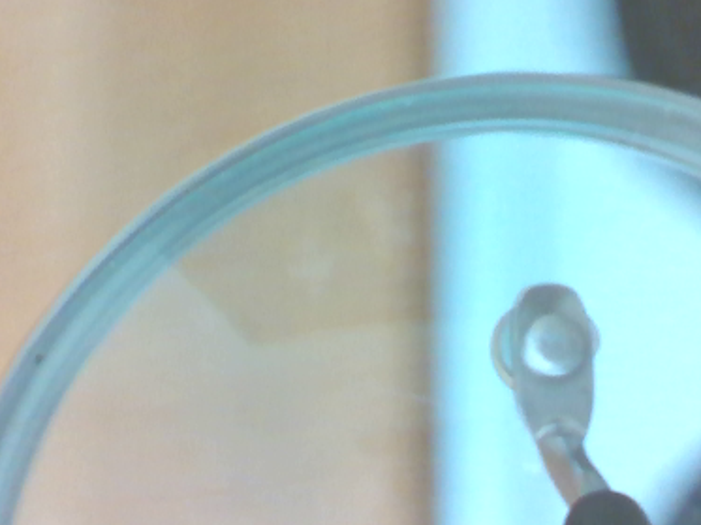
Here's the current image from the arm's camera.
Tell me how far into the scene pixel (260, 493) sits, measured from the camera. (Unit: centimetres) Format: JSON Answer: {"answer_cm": 35.3}
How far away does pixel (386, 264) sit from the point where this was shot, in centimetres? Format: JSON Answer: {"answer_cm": 35.9}
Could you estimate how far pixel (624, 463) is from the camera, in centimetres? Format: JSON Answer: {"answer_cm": 35.9}
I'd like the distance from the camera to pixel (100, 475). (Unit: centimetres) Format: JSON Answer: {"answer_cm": 35.2}
